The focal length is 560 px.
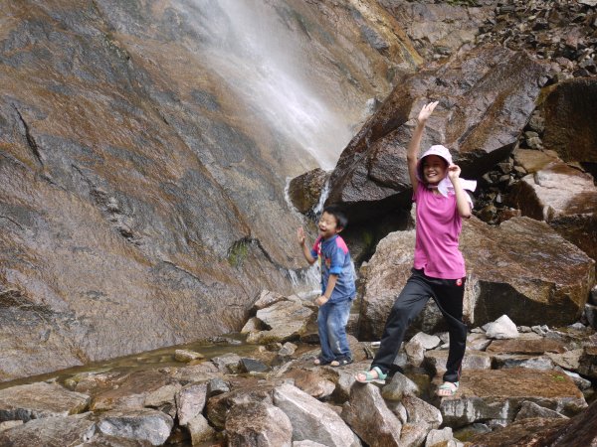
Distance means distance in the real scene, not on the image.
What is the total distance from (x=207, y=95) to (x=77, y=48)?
107 inches

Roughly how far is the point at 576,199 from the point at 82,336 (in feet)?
24.2

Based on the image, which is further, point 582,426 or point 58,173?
point 58,173

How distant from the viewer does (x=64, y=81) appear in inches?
360

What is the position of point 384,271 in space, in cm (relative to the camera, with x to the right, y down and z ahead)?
(104, 58, 681)

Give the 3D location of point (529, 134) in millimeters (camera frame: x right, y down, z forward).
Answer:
(4462, -1718, 10844)

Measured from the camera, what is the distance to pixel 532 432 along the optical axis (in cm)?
296

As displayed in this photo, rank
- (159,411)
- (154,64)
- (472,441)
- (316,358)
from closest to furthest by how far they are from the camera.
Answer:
(472,441) → (159,411) → (316,358) → (154,64)

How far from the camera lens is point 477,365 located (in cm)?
507

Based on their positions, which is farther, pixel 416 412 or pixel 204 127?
pixel 204 127

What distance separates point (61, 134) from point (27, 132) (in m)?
0.45

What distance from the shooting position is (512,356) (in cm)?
518

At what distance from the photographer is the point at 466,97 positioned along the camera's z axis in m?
10.6

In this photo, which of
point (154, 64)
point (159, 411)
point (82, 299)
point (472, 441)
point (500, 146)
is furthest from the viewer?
point (154, 64)

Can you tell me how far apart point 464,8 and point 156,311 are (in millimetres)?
21235

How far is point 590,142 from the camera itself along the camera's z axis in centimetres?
1034

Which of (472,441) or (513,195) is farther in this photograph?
(513,195)

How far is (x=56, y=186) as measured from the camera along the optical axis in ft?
24.8

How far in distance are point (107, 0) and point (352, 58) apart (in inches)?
339

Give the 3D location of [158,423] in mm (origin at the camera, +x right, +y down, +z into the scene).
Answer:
(-1081, 1551, 4348)

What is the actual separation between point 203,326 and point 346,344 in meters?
2.68

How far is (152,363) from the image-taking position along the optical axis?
635 cm

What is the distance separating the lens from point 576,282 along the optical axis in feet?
21.5
